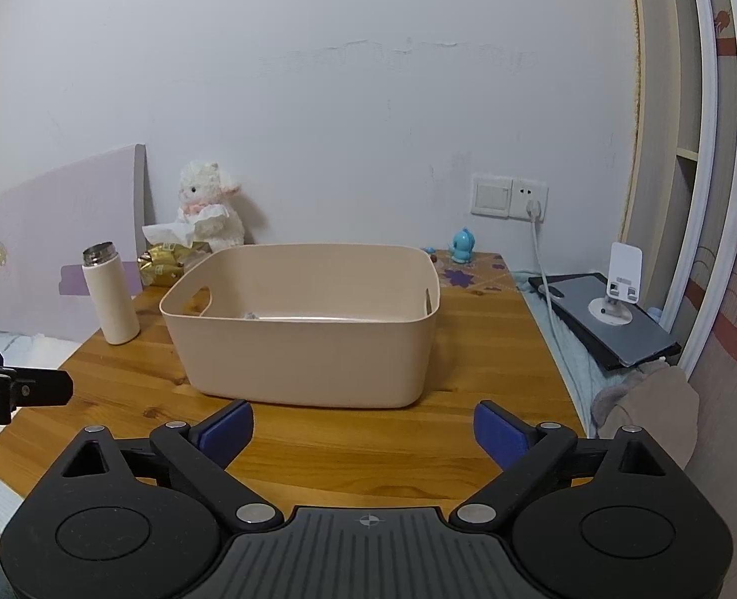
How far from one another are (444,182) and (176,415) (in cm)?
66.5

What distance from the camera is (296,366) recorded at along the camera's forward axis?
349 mm

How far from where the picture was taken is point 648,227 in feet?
2.328

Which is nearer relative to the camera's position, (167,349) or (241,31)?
(167,349)

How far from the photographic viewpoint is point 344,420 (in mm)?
373

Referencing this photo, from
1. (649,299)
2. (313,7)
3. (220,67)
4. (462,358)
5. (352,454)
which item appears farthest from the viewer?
(649,299)

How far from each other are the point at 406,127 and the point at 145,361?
64.3cm

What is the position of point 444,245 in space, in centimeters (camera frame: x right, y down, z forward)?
(17.1, -12.3, 82.5)

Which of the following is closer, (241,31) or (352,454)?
(352,454)

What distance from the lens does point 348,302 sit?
53.2 cm

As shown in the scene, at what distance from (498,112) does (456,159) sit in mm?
138

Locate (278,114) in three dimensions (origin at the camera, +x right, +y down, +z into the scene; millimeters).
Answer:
(-193, -399, 717)

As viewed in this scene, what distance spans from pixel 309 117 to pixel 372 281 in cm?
43.3

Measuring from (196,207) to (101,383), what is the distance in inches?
17.01

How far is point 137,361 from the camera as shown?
458mm

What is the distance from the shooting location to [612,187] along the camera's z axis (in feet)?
2.321

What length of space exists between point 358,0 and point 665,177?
79.2 cm

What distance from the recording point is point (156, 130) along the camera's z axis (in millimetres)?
738

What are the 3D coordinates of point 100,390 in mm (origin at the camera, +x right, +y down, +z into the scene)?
(-360, 117, 396)

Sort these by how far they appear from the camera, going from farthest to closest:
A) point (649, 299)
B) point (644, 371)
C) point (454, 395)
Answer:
1. point (649, 299)
2. point (644, 371)
3. point (454, 395)

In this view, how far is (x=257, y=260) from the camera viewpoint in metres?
0.513

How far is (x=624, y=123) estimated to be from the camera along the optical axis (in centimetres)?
63.1
